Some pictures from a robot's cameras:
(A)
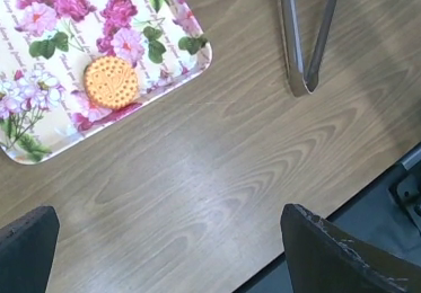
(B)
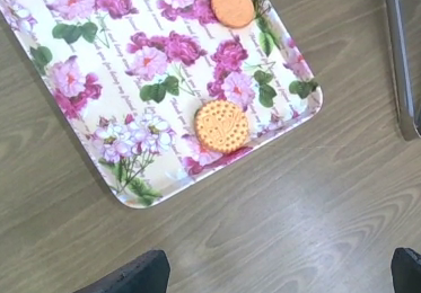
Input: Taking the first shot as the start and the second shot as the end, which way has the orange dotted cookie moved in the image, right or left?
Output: right
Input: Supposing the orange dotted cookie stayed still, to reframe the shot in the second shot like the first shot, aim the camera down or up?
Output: down
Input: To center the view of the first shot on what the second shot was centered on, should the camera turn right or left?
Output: left
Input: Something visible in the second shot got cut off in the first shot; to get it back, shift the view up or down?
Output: up
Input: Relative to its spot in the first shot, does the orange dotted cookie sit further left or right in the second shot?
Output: right
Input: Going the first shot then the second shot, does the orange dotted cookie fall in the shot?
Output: yes
